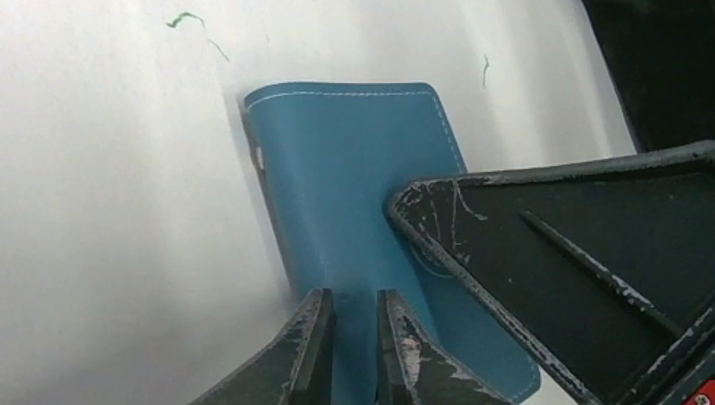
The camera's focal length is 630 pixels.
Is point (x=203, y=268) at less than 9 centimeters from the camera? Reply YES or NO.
NO
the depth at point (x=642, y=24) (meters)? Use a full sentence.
The camera is separated from point (x=642, y=24) by 0.329 meters.
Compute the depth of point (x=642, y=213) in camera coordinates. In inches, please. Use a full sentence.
The distance from the camera to point (x=642, y=213) is 5.4 inches.
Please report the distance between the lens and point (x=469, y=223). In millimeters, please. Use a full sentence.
Measured from the camera, point (x=469, y=223) is 155 millimeters away.
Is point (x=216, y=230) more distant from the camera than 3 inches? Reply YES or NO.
YES
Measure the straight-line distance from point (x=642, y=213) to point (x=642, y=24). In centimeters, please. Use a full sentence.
Point (x=642, y=213) and point (x=642, y=24) sit about 23.0 centimeters from each other.
